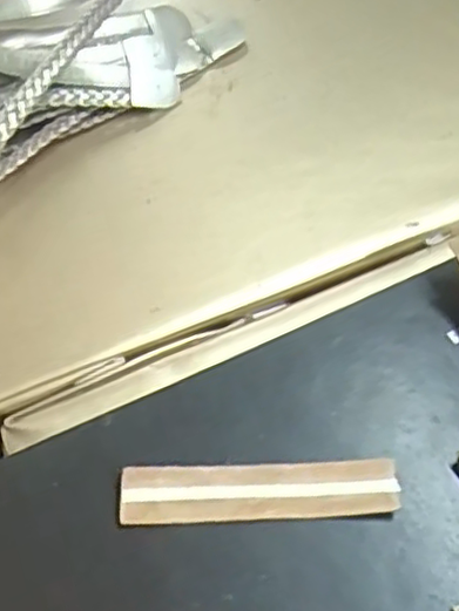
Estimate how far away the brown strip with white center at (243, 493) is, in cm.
34.1
